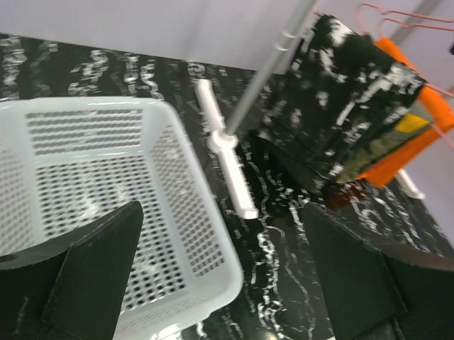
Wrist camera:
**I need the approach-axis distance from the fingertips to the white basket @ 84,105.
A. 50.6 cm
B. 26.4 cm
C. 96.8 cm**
B.

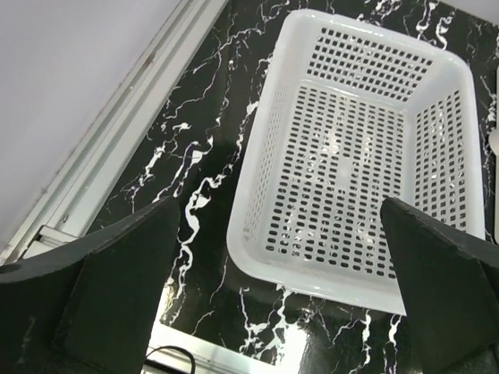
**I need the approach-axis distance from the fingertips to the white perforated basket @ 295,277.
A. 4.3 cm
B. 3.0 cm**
A.

